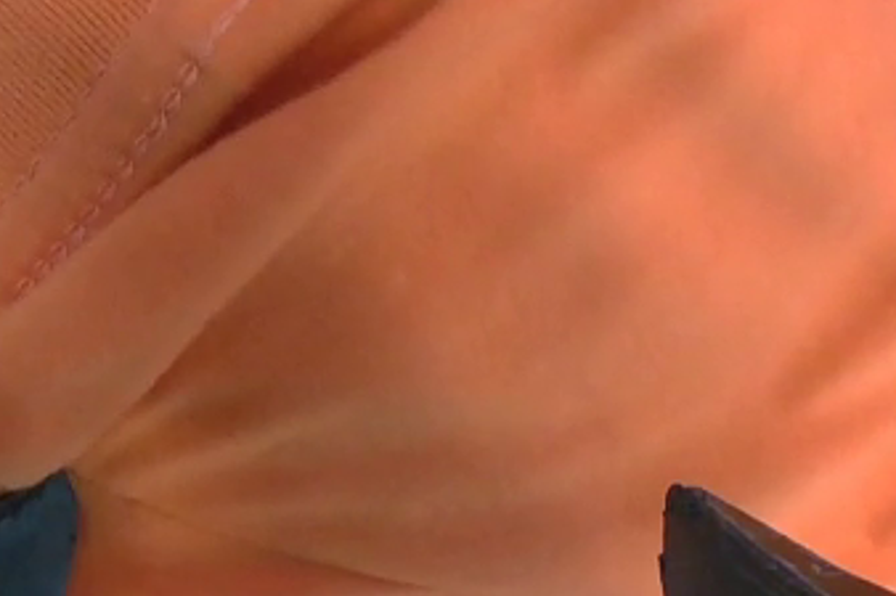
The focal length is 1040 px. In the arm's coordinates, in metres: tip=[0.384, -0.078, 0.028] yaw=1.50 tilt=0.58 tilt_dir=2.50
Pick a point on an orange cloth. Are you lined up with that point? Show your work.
Orange cloth: at (454, 147)
Spot straight below the gripper: (349, 485)
Offset right in the image: about 0.017 m
Offset up in the image: about 0.048 m
Image right, in the arm's axes = (cos(yaw), sin(yaw)) = (cos(1.50), sin(1.50)) = (0.071, 0.997)
Image up, in the arm's axes = (-sin(yaw), cos(yaw)) = (-0.997, 0.071)
Move = offset right * image right + offset up * image up = 0.017 * (0.071, 0.997) + 0.048 * (-0.997, 0.071) = (-0.047, 0.020) m
New position = tip + move = (0.384, -0.078) + (-0.047, 0.020) = (0.337, -0.058) m
Distance to move = sqrt((-0.047)^2 + 0.020^2) = 0.051 m
Lined up (within 0.02 m)? 0.051 >= 0.02, so no
